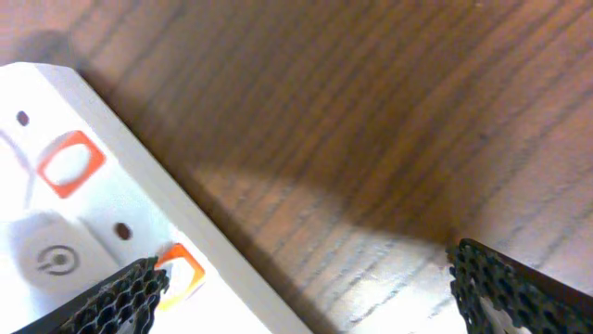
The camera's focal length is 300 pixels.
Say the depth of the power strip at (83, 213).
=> 10.4 cm
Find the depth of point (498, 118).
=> 8.8 cm
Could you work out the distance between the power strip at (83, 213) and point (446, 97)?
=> 12.6 cm
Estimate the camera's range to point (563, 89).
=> 8.3 cm
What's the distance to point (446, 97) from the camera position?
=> 9.1 cm
